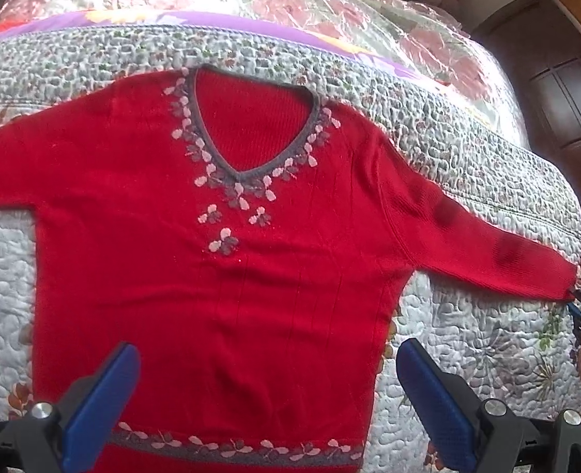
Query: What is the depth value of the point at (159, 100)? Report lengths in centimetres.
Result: 35.8 cm
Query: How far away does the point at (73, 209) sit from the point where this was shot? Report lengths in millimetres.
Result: 303 mm
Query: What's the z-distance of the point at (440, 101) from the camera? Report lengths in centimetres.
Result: 45.2 cm
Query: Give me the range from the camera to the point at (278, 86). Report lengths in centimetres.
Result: 39.6 cm
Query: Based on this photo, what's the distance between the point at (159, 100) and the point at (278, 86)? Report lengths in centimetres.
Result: 16.0 cm
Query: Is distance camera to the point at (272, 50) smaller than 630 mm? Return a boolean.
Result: true
